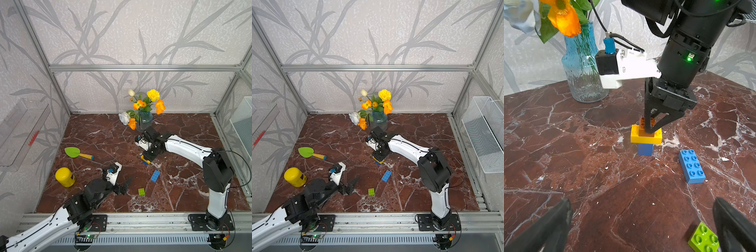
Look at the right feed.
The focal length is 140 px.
- How far vertically does the blue plug at column 608, row 45 sit from the gripper's forward line, in the gripper's own frame? No need to be exact.
- A correction of 9 centimeters up.
- Does the TCP fall short of the white screwed bracket at column 633, row 67 after 8 centimeters along its heading? Write 1 for yes and 0 for no.
- 1
- what's the in-plane offset to the white screwed bracket at column 633, row 67 from the tool tip's line
No need to be exact.
- Needs 1 centimeter left and 7 centimeters up to point at the white screwed bracket at column 633, row 67.
- how much sideways and how much vertical for the gripper to target the green light at column 689, row 58
No need to be exact.
- Correction is 6 centimeters right and 8 centimeters up.
- Is the blue plug at column 608, row 45 right of the gripper or left of it?
- Looks like left.
